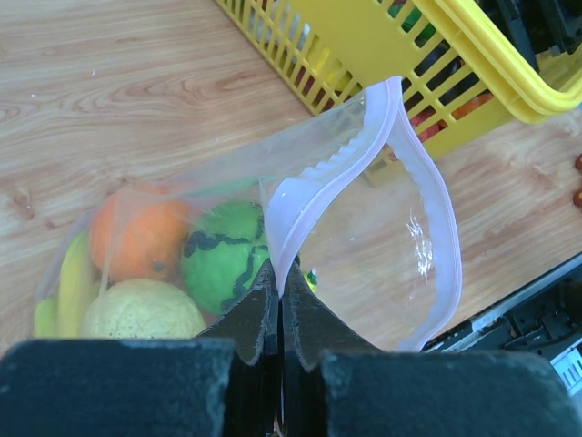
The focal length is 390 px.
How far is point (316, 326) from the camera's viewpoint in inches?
3.41

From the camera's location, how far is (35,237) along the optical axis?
35.3 cm

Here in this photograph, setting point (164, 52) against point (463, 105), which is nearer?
point (463, 105)

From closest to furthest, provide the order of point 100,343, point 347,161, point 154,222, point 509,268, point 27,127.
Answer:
point 100,343 → point 347,161 → point 154,222 → point 27,127 → point 509,268

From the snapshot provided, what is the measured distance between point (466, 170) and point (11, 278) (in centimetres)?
52.8

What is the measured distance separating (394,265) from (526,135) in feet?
1.042

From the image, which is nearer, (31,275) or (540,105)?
(540,105)

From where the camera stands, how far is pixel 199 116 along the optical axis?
17.20 inches

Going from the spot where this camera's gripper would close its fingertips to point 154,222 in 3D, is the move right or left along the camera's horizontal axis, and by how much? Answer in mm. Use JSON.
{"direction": "left", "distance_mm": 97}

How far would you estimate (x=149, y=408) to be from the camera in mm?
31

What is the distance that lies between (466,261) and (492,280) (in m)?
0.040

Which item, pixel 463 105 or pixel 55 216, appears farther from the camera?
pixel 55 216

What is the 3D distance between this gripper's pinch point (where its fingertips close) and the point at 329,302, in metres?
0.277

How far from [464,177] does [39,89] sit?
1.663 feet

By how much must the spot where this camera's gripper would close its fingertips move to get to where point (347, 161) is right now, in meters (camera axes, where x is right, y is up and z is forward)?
(0.025, 0.040, 0.001)

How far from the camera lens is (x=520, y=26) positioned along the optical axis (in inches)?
12.09

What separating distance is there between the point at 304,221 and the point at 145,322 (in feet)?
0.480

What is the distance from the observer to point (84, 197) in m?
0.376

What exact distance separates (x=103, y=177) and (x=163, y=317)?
214 millimetres

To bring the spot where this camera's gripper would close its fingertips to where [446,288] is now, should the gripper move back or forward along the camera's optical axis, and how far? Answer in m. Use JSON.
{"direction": "forward", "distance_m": 0.063}

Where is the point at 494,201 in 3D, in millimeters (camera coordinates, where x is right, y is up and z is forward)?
(269, 22, 522)

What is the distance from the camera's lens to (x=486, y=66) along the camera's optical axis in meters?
0.255

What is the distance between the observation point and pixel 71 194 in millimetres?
373

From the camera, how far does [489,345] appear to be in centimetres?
45.7

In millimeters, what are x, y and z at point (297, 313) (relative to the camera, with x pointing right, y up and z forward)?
(2, -23, 94)

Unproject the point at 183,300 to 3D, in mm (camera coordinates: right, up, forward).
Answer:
(-68, -52, 245)

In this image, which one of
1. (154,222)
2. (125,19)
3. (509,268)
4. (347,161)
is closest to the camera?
(347,161)
